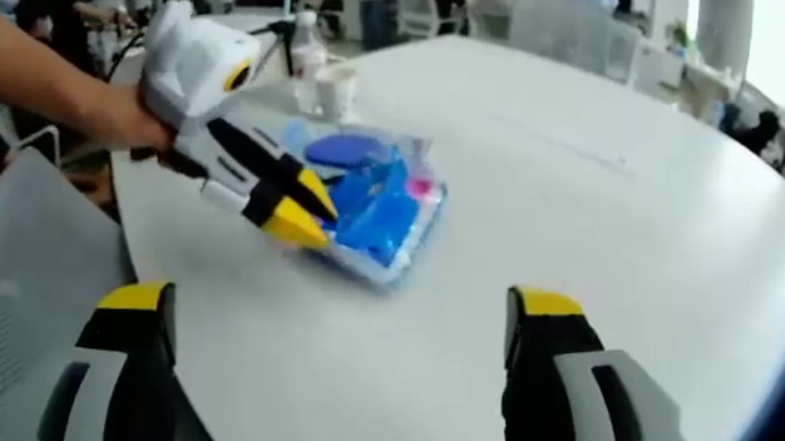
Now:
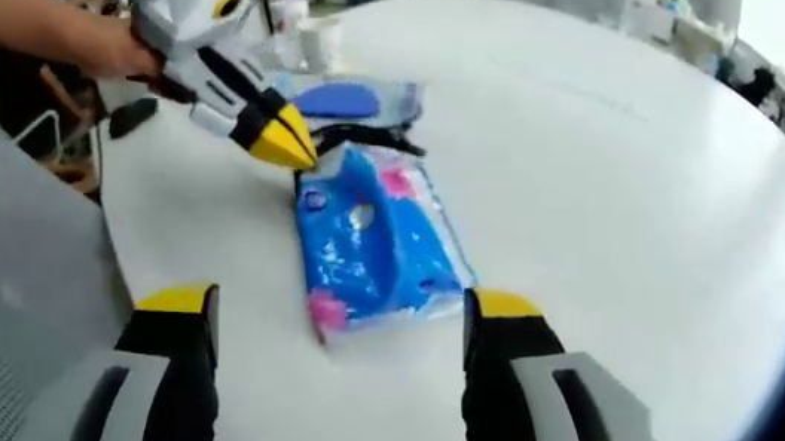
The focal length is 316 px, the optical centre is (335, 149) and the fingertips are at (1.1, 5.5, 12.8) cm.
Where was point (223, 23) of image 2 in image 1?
[234, 94]
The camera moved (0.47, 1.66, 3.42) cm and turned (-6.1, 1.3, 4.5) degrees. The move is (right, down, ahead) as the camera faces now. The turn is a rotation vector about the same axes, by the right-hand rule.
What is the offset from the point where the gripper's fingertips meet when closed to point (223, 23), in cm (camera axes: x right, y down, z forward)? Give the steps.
Match in image 1: (234, 94)
Lens distortion: too large to triangulate
Depth by eye ≈ 20.3 cm
Right of the camera ≈ -8.0 cm
Down from the camera ≈ -9.1 cm
Offset = (right, down, depth) - fingertips = (-8.0, -9.1, 20.3) - (1.1, 5.5, 12.8) = (-9.1, -14.6, 7.5) cm
Would closing now pinch that exact spot? no
